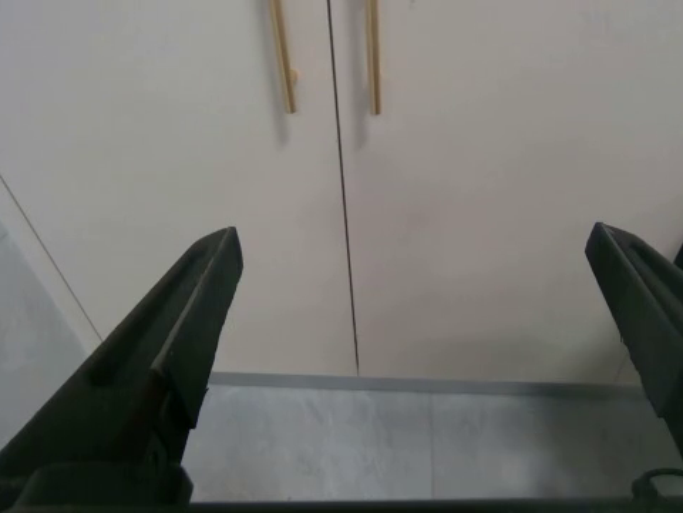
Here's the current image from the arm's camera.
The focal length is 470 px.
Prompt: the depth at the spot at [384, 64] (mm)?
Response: It's about 422 millimetres away.

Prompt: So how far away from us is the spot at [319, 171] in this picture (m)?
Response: It's roughly 0.500 metres from the lens.

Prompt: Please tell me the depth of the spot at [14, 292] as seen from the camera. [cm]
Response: Somewhere near 60.6 centimetres.

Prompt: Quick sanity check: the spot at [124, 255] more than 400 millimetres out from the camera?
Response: Yes

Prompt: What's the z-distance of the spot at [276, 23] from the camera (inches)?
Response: Estimated at 15.0 inches.

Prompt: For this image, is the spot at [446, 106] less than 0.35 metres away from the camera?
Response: No

